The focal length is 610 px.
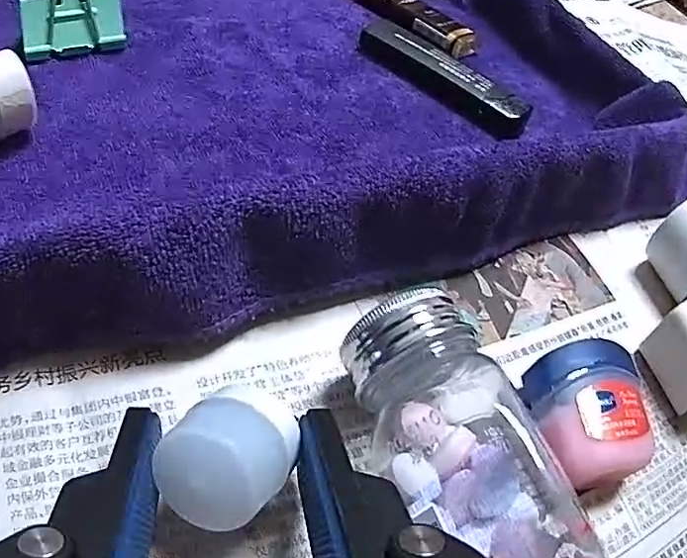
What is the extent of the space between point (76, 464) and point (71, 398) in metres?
0.02

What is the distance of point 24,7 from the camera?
0.20 meters

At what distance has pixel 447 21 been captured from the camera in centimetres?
27.8

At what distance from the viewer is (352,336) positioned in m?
0.14

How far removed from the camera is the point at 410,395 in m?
0.12

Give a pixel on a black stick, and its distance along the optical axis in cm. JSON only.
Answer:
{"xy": [443, 79], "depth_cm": 24.0}

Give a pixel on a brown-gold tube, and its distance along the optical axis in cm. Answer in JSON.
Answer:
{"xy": [409, 10], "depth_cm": 27.8}

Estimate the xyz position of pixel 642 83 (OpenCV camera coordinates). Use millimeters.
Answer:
(142, -87, 247)

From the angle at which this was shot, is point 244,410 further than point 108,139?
No

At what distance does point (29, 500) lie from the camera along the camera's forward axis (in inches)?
4.44

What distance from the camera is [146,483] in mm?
96

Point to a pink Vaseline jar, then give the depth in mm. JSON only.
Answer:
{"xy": [594, 407], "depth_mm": 145}

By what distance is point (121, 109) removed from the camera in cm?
19.6

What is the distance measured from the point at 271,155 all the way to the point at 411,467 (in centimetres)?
11.6

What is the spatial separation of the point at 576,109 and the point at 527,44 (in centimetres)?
4.8

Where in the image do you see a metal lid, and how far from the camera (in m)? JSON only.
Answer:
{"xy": [409, 332], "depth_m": 0.131}

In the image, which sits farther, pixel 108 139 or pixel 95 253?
pixel 108 139

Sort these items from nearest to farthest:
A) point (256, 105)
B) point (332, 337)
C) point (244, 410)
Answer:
1. point (244, 410)
2. point (332, 337)
3. point (256, 105)

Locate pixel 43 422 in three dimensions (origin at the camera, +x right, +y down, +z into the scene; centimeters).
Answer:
(-6.8, 3.4, 12.5)

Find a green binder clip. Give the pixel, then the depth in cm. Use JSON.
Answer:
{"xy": [72, 27], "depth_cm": 20.9}

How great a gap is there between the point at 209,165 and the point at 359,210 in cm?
6.2

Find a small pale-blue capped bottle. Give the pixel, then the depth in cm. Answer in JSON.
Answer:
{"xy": [223, 463], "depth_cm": 9.8}

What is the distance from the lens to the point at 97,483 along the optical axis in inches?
3.33
